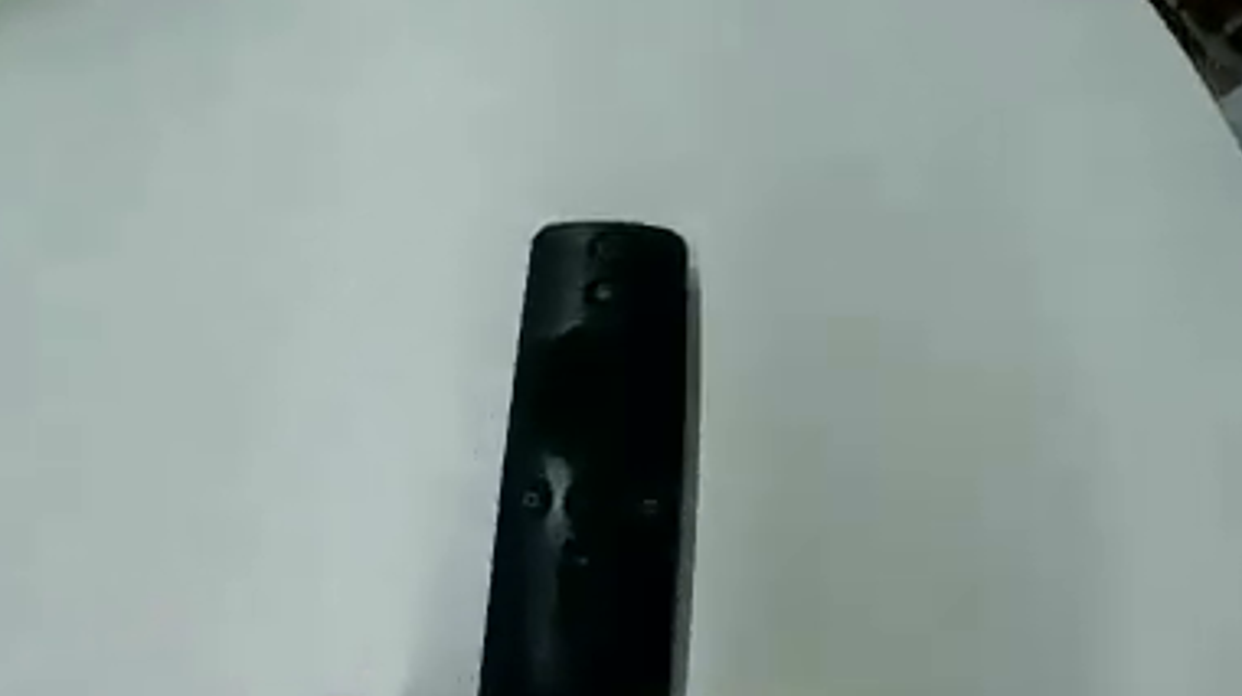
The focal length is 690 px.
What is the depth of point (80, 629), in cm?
14.9
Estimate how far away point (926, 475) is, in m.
0.149
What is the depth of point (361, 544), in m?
0.154
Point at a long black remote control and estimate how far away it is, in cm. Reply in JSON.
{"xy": [573, 684], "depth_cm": 12.3}
